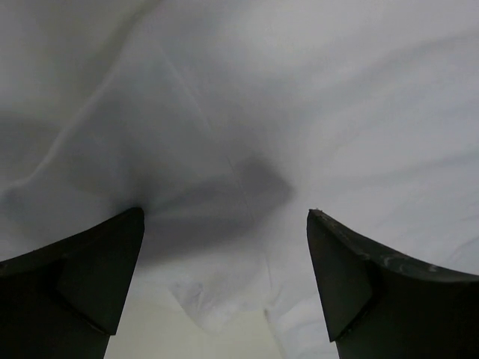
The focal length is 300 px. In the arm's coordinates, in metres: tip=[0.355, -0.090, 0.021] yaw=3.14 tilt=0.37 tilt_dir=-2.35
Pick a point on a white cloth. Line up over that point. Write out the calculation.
White cloth: at (228, 116)
Spot straight below the gripper: (219, 204)
Gap right in the picture ≈ 0.006 m
Gap up in the picture ≈ 0.050 m
Picture right, in the arm's axes = (cos(yaw), sin(yaw)) = (cos(3.14), sin(3.14)) = (-1.000, 0.002)
Picture up, in the arm's axes = (-sin(yaw), cos(yaw)) = (-0.002, -1.000)
Move = gap right · picture right + gap up · picture up = 0.006 · (-1.000, 0.002) + 0.050 · (-0.002, -1.000) = (-0.006, -0.050) m
New position = tip + move = (0.355, -0.090) + (-0.006, -0.050) = (0.349, -0.140) m
Distance to move = √((-0.006)² + (-0.050)²) = 0.050 m
Lined up already (within 0.02 m)? 0.050 ≥ 0.02, so no
